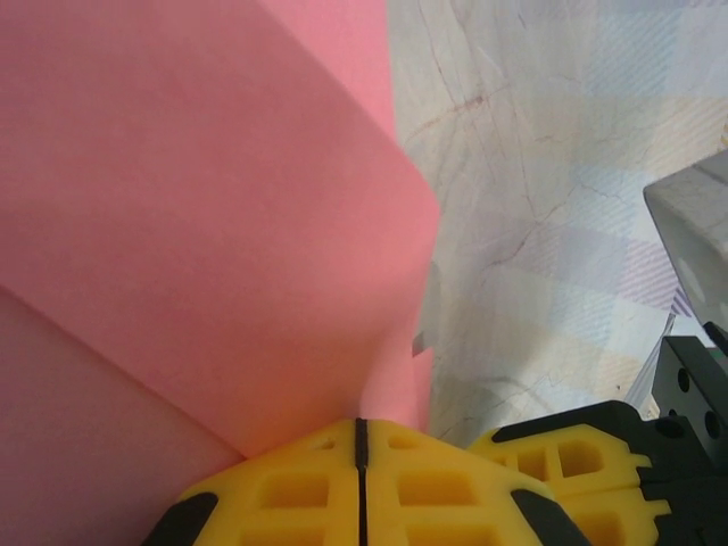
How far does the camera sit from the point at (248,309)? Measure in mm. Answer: 66 millimeters.
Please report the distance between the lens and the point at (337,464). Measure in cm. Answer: 7.0 centimeters.
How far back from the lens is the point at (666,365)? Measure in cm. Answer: 13.2 centimeters.
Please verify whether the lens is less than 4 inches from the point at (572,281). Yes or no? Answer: No.
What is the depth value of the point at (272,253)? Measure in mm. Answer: 67 millimeters.
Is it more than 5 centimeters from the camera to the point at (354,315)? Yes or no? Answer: Yes.
